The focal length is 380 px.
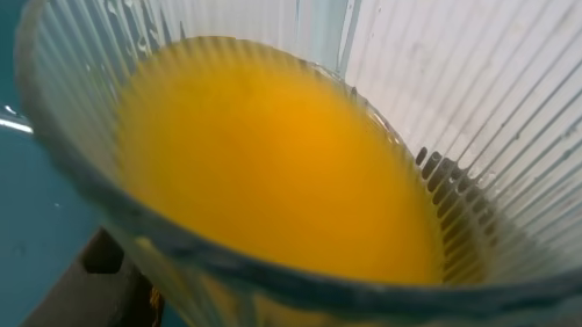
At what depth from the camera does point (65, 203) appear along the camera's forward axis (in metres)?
0.217

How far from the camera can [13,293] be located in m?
0.183

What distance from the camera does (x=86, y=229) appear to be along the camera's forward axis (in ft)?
0.709

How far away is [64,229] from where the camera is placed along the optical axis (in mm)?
210

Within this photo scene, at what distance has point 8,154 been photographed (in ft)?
0.690

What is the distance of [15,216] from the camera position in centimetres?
19.9
